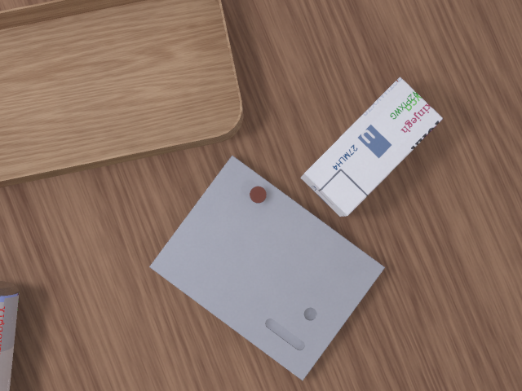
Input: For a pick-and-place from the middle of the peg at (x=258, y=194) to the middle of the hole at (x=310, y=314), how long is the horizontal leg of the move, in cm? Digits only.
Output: 10
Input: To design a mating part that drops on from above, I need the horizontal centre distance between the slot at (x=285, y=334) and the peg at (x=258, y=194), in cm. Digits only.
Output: 11
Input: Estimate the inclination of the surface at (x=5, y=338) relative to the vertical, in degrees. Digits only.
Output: 13
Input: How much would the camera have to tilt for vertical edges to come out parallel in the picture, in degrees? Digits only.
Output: 88
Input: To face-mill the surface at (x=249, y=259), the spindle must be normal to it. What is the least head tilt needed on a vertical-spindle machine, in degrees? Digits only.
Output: 0
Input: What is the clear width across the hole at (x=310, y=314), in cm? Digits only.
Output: 1
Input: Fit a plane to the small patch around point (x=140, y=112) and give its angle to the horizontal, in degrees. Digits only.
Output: 0
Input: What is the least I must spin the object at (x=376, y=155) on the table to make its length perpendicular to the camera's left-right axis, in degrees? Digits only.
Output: 44
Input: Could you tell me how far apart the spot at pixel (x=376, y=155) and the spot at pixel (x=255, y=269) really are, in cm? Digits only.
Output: 13
